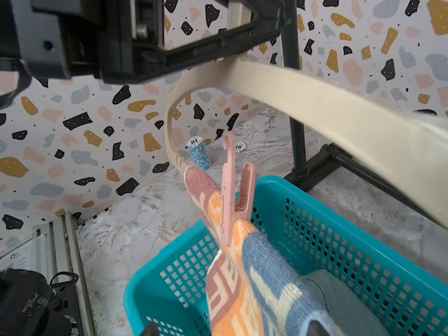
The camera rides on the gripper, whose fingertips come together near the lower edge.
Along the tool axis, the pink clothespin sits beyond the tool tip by 0.09 metres.
